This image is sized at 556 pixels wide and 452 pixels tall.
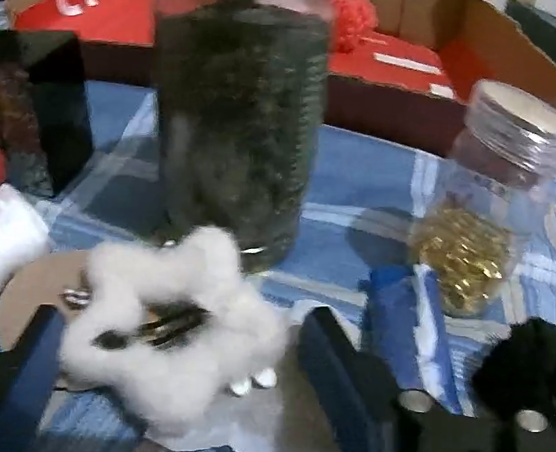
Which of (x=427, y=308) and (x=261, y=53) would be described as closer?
(x=261, y=53)

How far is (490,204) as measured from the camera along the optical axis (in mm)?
129

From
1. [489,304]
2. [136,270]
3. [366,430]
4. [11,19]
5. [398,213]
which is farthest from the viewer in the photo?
[11,19]

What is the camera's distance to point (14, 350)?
3.23 inches

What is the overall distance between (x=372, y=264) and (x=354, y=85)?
0.312 feet

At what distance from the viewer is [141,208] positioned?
0.17 metres

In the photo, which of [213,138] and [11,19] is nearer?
[213,138]

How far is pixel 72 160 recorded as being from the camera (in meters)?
0.18

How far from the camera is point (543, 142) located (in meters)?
0.11

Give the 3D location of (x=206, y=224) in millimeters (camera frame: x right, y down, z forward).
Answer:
(-24, -1, 144)

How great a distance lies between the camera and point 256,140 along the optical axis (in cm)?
12.3

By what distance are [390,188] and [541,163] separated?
0.10 m

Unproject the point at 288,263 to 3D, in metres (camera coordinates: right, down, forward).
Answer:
(0.004, 0.014, 0.164)

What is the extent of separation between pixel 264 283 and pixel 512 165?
9.4cm

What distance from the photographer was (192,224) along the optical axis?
146 millimetres

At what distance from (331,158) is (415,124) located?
0.05 m

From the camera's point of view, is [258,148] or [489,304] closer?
[258,148]

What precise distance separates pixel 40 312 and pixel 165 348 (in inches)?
1.41

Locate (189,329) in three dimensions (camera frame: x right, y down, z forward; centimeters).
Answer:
(-2.4, 3.0, 11.8)

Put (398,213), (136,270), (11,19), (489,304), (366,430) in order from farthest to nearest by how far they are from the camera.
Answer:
(11,19), (398,213), (489,304), (136,270), (366,430)

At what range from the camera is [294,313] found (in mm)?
140

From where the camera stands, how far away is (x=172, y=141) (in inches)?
5.10
